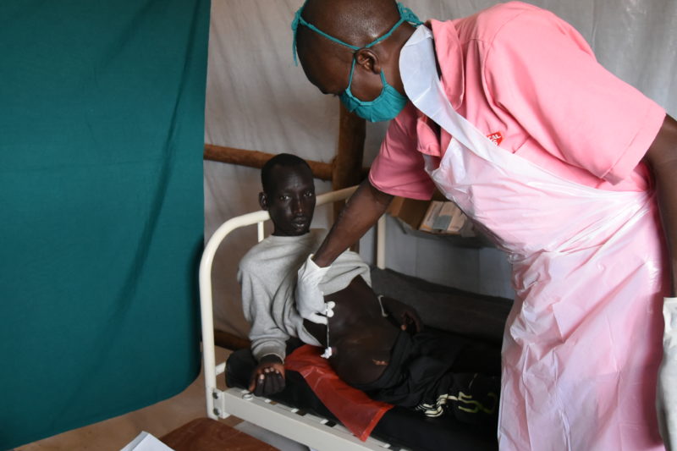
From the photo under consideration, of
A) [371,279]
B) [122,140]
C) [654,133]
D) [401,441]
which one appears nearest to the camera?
[654,133]

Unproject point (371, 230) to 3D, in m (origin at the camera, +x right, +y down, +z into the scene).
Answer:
(0.15, 0.02, 2.65)

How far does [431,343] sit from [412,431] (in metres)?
0.40

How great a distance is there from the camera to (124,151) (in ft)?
6.19

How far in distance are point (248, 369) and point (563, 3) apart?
1535 millimetres

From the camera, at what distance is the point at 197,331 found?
2217mm

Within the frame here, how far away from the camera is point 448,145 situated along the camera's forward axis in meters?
1.13

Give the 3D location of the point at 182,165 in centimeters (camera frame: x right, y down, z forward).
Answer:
(-53, -20, 202)

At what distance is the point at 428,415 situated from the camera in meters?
1.59

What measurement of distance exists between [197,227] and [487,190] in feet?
4.16

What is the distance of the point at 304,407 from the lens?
1778 mm

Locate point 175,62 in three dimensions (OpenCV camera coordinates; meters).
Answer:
(-0.53, -0.53, 1.94)

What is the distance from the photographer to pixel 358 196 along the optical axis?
1544 millimetres

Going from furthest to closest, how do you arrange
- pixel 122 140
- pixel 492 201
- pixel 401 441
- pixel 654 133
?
1. pixel 122 140
2. pixel 401 441
3. pixel 492 201
4. pixel 654 133

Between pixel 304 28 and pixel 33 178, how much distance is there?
3.38 ft

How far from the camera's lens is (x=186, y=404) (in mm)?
2691

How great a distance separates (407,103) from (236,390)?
3.68 ft

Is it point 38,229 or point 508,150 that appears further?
point 38,229

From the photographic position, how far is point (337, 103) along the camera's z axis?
2.55 metres

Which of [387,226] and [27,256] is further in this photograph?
[387,226]

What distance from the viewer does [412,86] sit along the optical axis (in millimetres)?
1126

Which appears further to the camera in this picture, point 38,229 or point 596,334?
point 38,229

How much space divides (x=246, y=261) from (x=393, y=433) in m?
0.74
